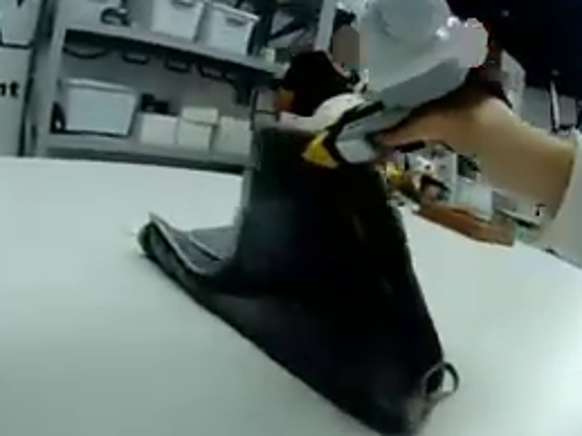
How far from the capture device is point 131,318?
13.14 inches

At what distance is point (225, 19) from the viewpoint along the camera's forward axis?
7.787 feet

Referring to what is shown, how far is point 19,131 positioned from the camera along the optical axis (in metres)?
2.352

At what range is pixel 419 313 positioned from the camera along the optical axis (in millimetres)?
328

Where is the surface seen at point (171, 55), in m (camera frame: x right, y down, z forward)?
(-0.706, -1.063, 2.860)

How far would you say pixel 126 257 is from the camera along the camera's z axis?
468mm

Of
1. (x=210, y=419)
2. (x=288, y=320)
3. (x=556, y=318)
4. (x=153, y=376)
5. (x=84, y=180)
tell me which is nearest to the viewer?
(x=210, y=419)

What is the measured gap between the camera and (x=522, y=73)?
5257 mm

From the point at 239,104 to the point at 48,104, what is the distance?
5.308ft

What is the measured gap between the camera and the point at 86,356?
0.872ft

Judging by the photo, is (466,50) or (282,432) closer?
(282,432)

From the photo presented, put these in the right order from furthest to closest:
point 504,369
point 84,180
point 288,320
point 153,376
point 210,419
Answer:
1. point 84,180
2. point 504,369
3. point 288,320
4. point 153,376
5. point 210,419

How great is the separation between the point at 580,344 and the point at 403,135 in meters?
0.519

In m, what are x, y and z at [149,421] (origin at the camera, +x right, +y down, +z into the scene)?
(-0.072, 0.105, 0.222)

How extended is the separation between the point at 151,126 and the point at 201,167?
0.536 m

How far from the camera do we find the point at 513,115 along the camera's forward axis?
1.015ft

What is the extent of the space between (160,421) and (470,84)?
0.982ft

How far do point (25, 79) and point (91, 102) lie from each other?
475 millimetres

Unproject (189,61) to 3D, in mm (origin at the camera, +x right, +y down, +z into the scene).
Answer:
(-617, -1047, 2981)

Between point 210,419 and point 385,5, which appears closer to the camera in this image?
point 210,419

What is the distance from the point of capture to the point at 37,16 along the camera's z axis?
2.257 m

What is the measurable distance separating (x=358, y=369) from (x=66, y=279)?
0.253 metres

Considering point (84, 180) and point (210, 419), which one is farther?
point (84, 180)
